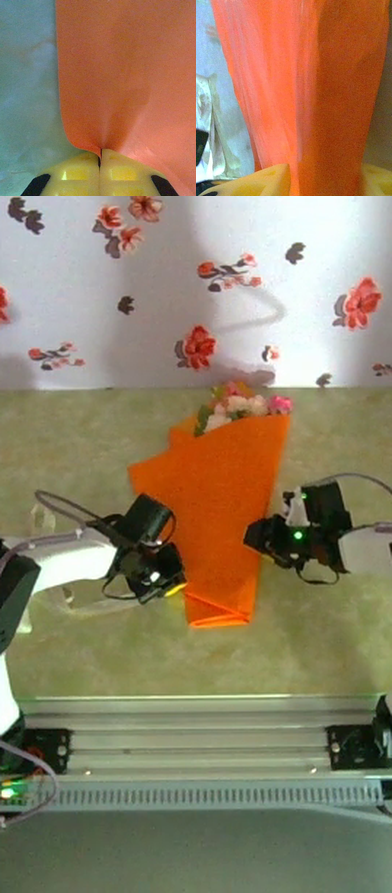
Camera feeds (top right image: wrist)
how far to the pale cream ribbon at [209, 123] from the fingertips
Approx. 37.6 centimetres
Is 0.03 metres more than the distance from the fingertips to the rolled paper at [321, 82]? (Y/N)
N
